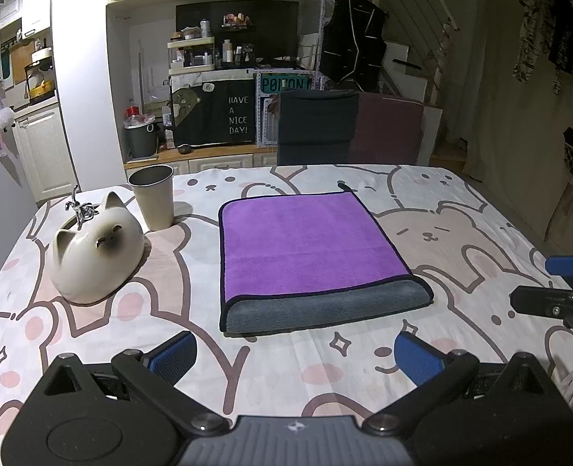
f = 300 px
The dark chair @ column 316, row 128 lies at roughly one hundred thirty-one centimetres from the camera.
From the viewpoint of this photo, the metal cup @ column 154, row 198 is forty-eight centimetres away.
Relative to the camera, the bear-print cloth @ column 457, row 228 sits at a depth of fifty-eight centimetres.
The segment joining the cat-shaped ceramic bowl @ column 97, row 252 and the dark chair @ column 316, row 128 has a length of one hundred fourteen centimetres.
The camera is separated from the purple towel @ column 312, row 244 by fifty centimetres.
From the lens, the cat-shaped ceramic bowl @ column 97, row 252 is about thirty-six centimetres away.
